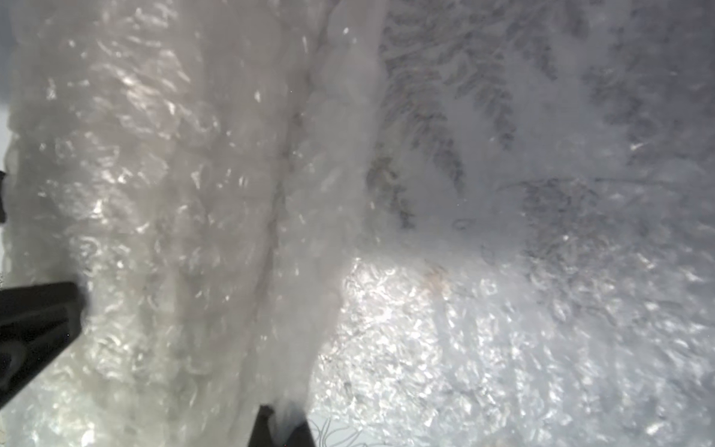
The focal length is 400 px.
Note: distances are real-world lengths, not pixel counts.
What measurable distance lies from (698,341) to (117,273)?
0.548 feet

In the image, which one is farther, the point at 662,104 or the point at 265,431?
the point at 662,104

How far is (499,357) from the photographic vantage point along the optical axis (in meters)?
0.151

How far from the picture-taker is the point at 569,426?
0.156 m

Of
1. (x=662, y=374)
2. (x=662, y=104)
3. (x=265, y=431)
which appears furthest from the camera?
(x=662, y=374)

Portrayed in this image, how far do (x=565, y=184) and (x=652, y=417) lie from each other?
0.254 feet

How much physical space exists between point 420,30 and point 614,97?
2.20 inches

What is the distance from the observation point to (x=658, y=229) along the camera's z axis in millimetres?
137

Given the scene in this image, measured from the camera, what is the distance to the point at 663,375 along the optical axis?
0.150 meters

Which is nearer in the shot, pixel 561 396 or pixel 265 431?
pixel 265 431

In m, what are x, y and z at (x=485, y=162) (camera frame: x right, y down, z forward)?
(0.037, -0.018, 0.133)

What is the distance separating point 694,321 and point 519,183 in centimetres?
6.3

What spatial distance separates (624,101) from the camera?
0.128 meters

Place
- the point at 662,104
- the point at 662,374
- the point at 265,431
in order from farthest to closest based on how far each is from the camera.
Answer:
the point at 662,374 > the point at 662,104 > the point at 265,431

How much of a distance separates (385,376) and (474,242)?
56mm

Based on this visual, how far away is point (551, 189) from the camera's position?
13.5 cm

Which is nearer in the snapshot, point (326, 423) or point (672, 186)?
point (672, 186)

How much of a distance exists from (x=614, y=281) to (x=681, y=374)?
35mm

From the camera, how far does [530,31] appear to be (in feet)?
0.405

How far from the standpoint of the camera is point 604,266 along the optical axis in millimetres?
141

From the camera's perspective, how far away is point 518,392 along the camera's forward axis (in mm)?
154

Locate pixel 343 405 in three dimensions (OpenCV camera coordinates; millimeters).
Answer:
(-7, 64, 159)

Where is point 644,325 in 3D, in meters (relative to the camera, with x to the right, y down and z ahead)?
(0.084, 0.028, 0.145)
